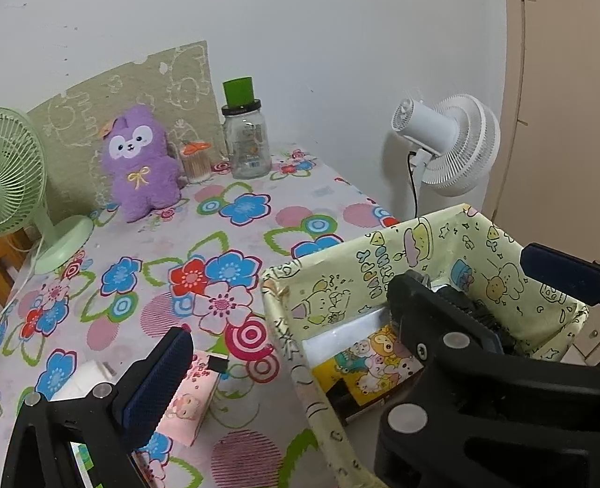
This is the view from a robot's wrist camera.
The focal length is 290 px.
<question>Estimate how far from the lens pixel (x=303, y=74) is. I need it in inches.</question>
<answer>About 23.4 in.</answer>
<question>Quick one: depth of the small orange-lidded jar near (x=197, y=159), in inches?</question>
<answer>About 20.8 in.</answer>
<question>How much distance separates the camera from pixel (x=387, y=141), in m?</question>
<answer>About 0.797 m.</answer>
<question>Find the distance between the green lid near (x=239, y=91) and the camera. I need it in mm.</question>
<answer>About 443 mm.</answer>
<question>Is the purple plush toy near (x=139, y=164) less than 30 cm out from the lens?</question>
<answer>No.</answer>
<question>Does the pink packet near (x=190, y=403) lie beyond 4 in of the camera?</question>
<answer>Yes.</answer>
